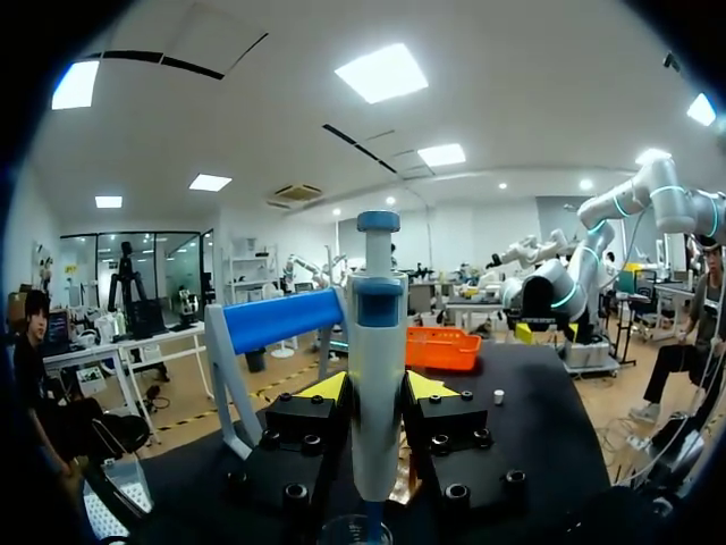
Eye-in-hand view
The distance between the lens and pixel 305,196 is 4.36 m.
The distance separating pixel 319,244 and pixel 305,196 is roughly 2.07 m.
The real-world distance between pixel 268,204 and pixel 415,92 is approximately 3.82 m.
